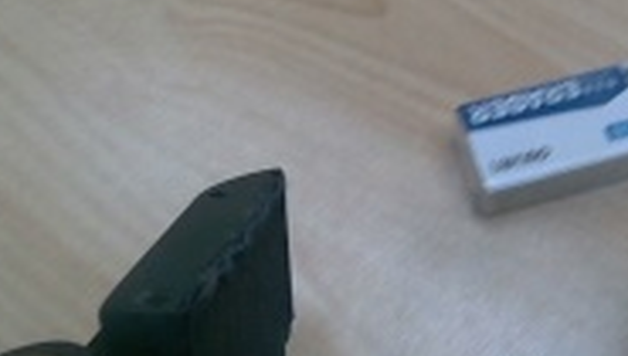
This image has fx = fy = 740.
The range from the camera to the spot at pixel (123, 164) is one hundred forty-two millimetres.
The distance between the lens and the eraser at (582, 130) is one hundred twenty-one millimetres.
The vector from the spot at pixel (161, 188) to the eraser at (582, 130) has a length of seventy-five millimetres.
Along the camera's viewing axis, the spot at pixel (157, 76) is one hundred fifty millimetres out.
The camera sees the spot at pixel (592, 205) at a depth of one hundred twenty-five millimetres.
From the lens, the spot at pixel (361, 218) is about one hundred thirty-one millimetres away.
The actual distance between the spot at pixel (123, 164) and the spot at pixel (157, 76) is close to nineteen millimetres.
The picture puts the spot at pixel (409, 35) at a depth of one hundred forty-seven millimetres.
